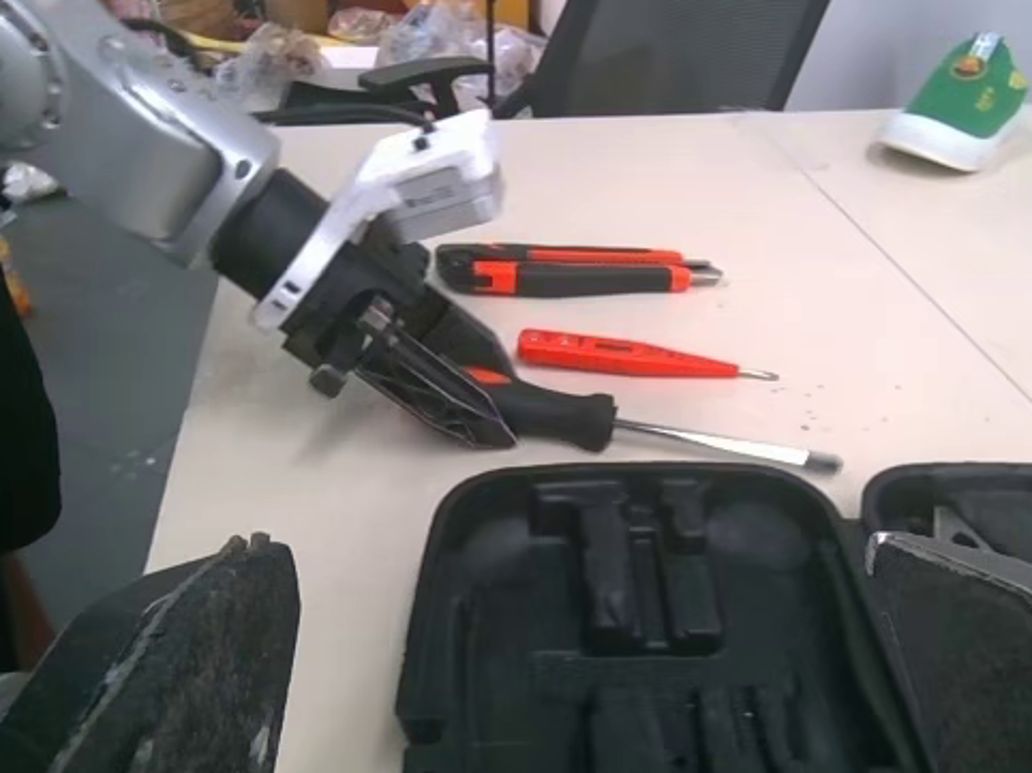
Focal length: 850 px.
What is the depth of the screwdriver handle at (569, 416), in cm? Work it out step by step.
True size: about 5.2 cm
Endpoints: (491, 400), (613, 426)
Apparent size = sqrt((613 - 491)^2 + (426 - 400)^2) = 125 px
Depth = focal length * true size / apparent size = 850 * 5.2 / 125 = 35.4 cm
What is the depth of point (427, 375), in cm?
33.2
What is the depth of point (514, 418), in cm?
35.3
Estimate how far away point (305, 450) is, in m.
0.357
